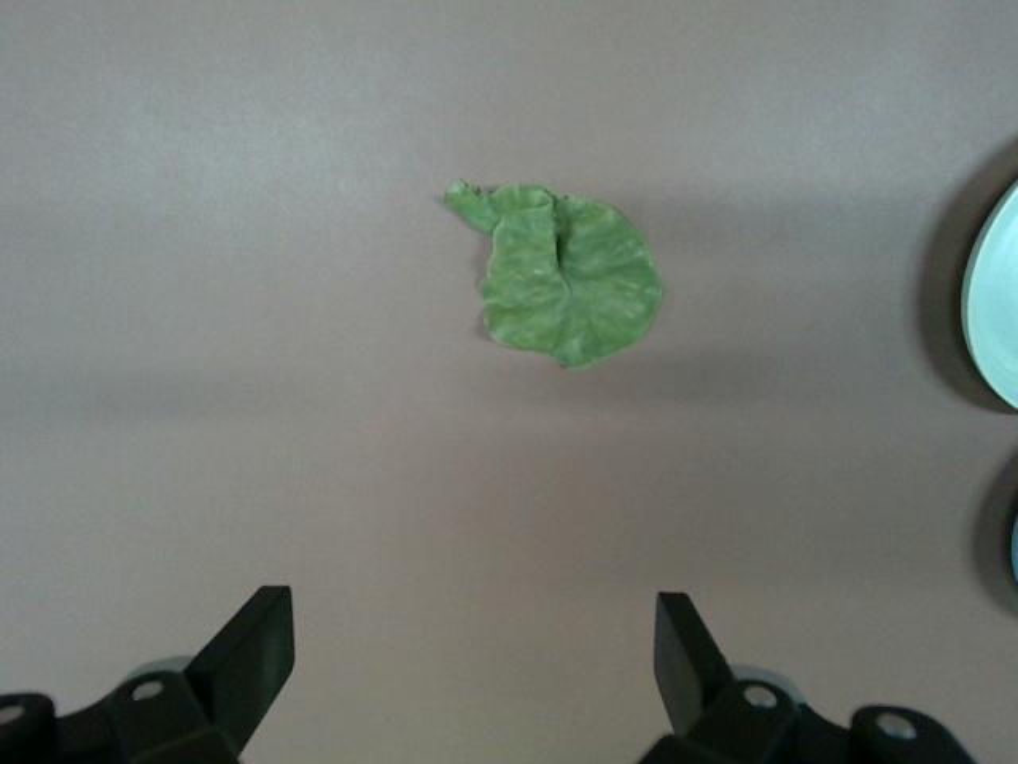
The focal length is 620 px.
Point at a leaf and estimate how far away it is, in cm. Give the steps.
Position in the image: (570, 287)
Opposite edges: (535, 185), (592, 362)
Apparent size = √((592 - 535)² + (362 - 185)²) = 186 px
True size ≈ 11.8 cm
Depth = focal length · true size / apparent size = 620 · 11.8 / 186 = 39.3 cm
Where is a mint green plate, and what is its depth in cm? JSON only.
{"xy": [991, 274], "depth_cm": 38.8}
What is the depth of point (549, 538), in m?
0.452
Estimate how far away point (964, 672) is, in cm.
50.2
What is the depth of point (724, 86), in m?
0.363
